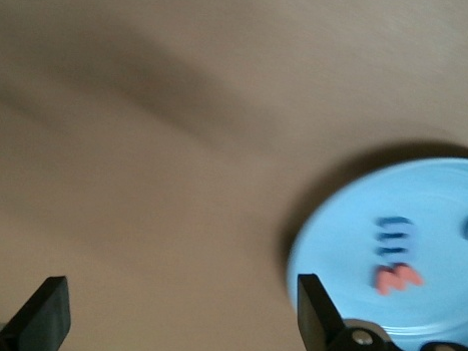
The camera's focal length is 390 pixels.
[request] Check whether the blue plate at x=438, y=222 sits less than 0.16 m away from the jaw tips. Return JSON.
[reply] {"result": false}
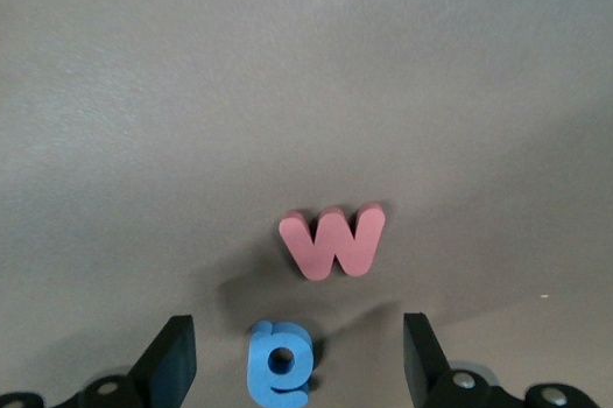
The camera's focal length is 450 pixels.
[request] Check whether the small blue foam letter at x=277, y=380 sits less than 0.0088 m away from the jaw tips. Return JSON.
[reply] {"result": false}
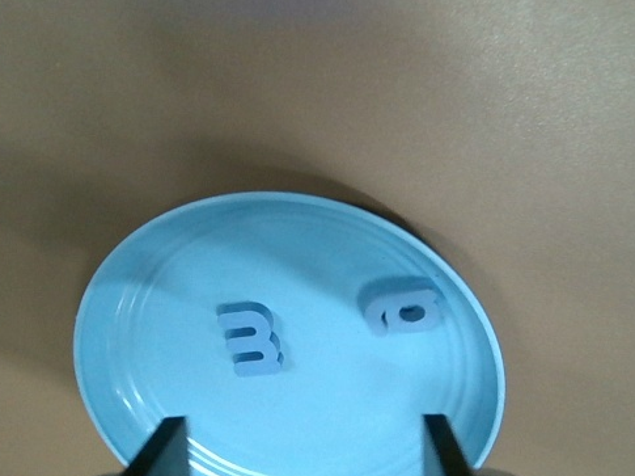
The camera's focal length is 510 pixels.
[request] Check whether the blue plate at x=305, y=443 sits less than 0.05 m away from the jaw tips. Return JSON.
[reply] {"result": false}
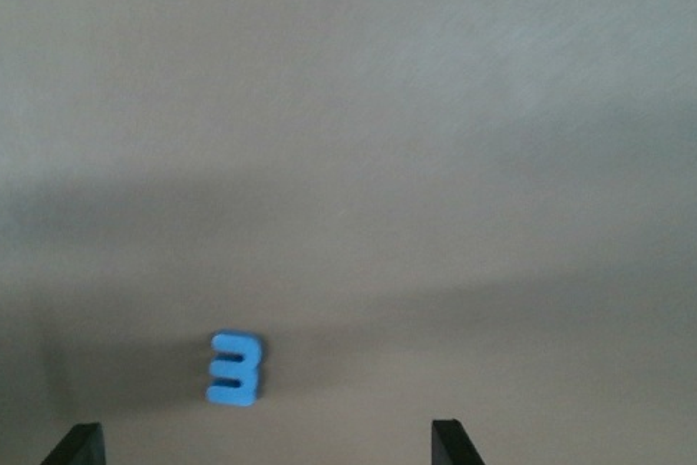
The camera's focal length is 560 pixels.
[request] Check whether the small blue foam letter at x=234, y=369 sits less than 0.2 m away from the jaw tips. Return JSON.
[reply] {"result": true}
